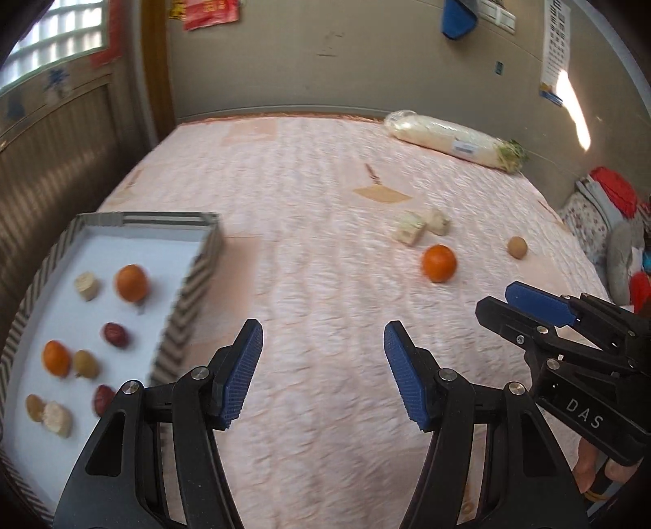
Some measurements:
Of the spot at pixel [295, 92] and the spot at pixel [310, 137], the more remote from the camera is the spot at pixel [295, 92].
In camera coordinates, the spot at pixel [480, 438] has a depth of 4.8 in.
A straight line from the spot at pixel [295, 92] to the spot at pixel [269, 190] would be 19.8 in long.
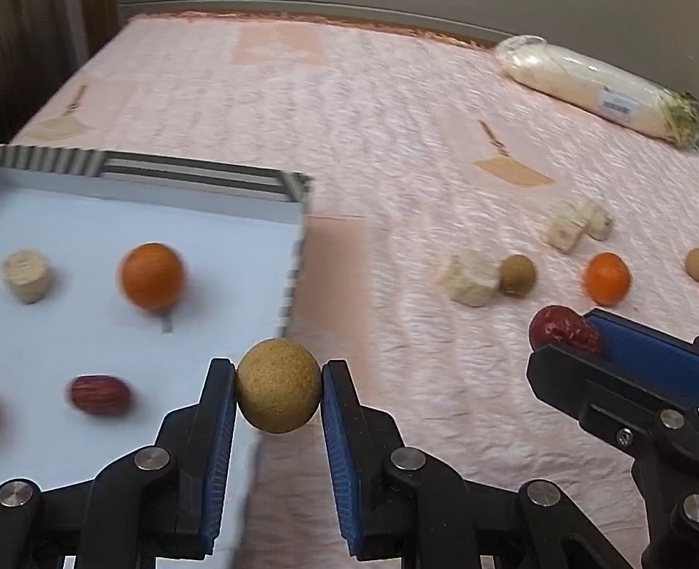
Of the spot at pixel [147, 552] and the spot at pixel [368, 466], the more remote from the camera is the spot at pixel [368, 466].
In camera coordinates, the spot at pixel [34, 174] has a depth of 9.3 in.
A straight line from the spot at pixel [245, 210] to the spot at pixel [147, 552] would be 8.5 in long.
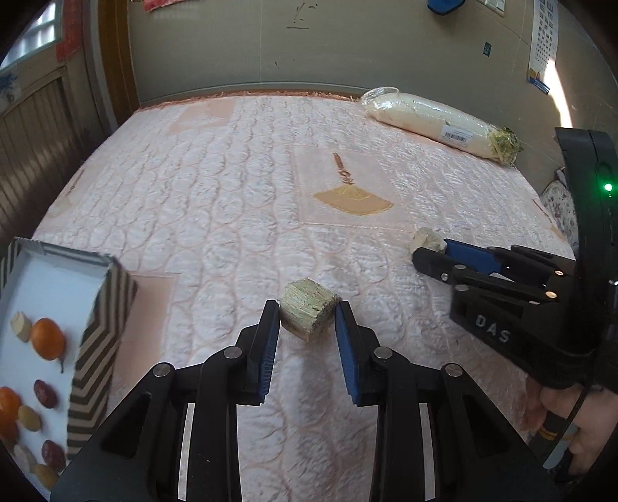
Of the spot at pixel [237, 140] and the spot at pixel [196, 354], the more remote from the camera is the spot at pixel [237, 140].
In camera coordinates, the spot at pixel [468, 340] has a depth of 5.4 in.
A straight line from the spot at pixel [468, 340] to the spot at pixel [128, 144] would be 19.5 in long.
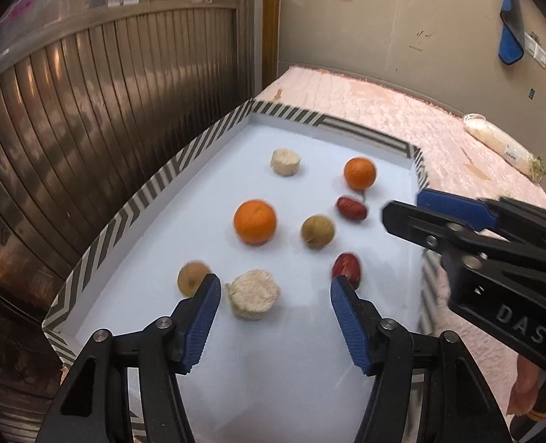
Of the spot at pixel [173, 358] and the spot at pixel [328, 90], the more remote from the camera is the spot at pixel [328, 90].
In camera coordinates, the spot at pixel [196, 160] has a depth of 8.3 in.
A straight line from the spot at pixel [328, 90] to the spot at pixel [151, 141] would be 14.4 in long.
